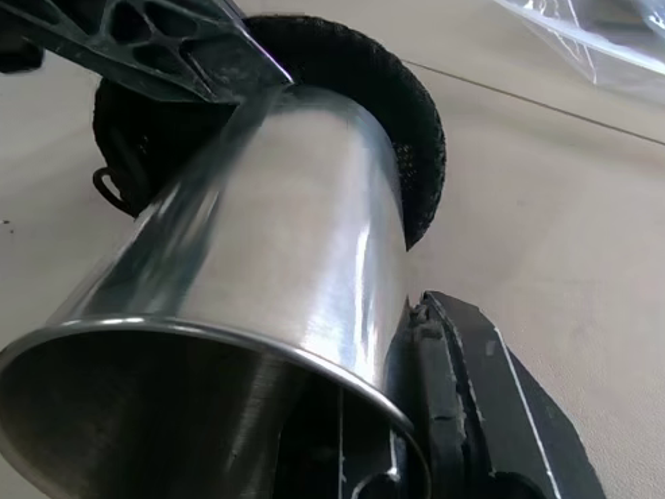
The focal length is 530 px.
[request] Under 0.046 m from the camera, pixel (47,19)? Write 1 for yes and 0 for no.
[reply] 0
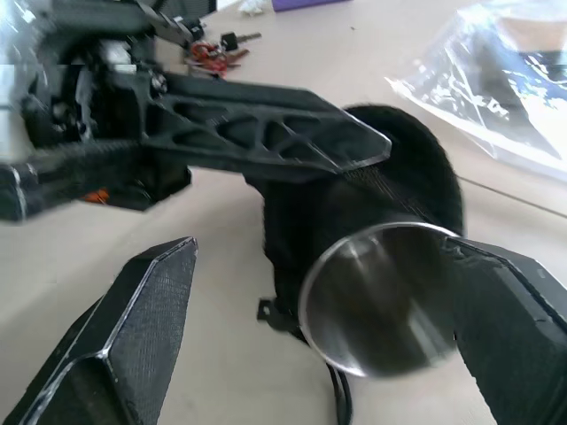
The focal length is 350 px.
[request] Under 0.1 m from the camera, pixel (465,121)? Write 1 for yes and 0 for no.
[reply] 0
